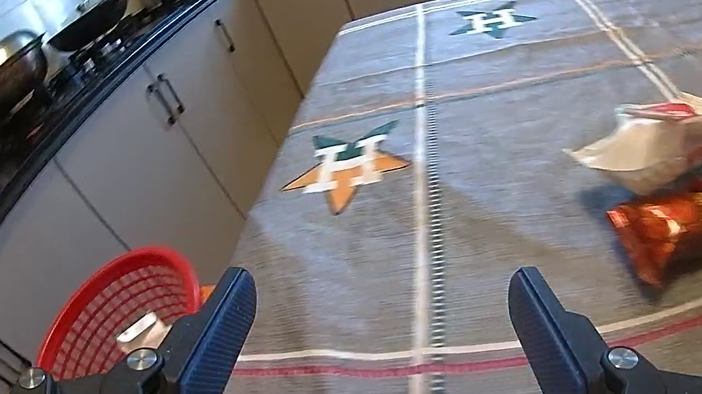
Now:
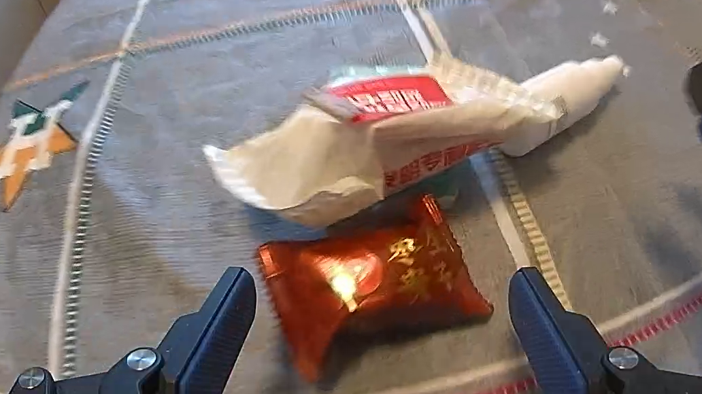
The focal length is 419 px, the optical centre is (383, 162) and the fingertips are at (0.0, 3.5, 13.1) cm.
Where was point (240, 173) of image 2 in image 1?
[593, 163]
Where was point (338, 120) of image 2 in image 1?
[661, 121]
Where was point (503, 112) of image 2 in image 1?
out of view
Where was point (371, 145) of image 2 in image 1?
[682, 134]
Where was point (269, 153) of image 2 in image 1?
[613, 148]
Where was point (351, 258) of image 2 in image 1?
[674, 206]
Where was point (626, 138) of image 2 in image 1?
out of view
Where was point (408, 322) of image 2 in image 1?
out of view
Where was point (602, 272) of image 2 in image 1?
out of view
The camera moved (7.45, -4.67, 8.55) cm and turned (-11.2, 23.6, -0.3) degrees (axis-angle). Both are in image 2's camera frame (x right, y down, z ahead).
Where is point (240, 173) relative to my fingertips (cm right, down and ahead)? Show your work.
Same point in image 1: (593, 163)
Lens distortion: too large to triangulate
Estimated depth: about 14.0 cm
Right of the camera: about -5.0 cm
Down from the camera: about 0.4 cm
From the fingertips = (right, down, depth) - fingertips = (-5.0, 0.4, 14.0) - (0.0, 3.5, 13.1) = (-5.0, -3.1, 0.9) cm
Is that point where the fingertips would close? no
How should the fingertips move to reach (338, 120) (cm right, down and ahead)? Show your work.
Same point in image 1: (661, 121)
Lens distortion: too large to triangulate
Estimated depth: about 12.9 cm
Right of the camera = (x - centre x) * depth / focal length = (338 - 383) * 12.9 / 419 = -1.4 cm
Down from the camera = (y - centre y) * depth / focal length = (120 - 162) * 12.9 / 419 = -1.3 cm
From the fingertips = (right, down, depth) - fingertips = (-1.4, -1.3, 12.9) - (0.0, 3.5, 13.1) = (-1.4, -4.8, -0.2) cm
Is that point where the fingertips would close? no
